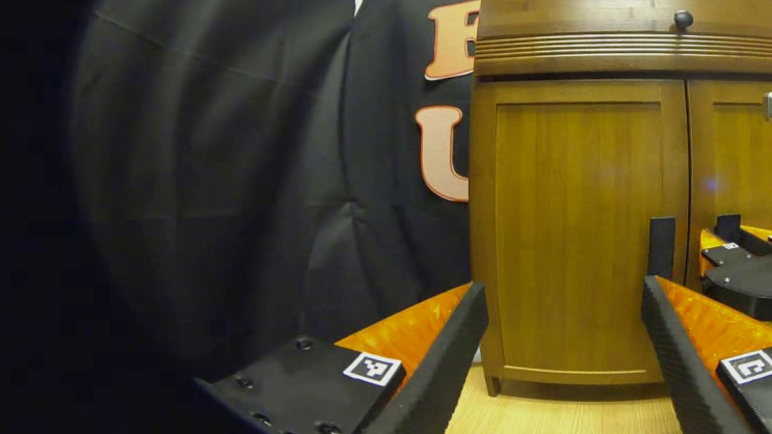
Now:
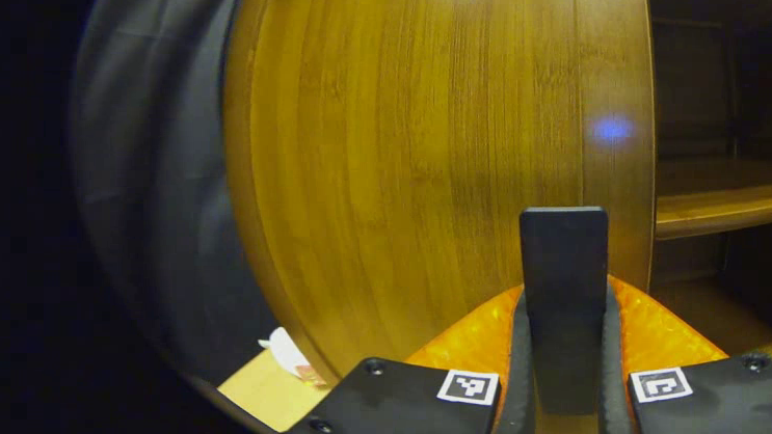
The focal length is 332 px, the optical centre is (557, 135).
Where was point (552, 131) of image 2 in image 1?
[650, 196]
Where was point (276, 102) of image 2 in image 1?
[513, 178]
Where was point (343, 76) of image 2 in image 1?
[558, 170]
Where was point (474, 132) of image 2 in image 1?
[620, 196]
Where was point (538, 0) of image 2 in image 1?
[646, 144]
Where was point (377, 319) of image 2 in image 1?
[557, 283]
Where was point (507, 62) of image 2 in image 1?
[634, 169]
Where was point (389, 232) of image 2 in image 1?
[577, 237]
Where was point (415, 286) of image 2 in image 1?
[584, 262]
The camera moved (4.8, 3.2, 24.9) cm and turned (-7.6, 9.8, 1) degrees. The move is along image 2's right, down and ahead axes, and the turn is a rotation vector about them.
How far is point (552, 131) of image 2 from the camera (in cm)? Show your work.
Same point in image 1: (650, 196)
Lens distortion: too large to triangulate
Depth by eye: about 15.3 cm
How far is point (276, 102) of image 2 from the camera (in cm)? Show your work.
Same point in image 1: (513, 178)
Lens distortion: too large to triangulate
Depth by eye: about 14.9 cm
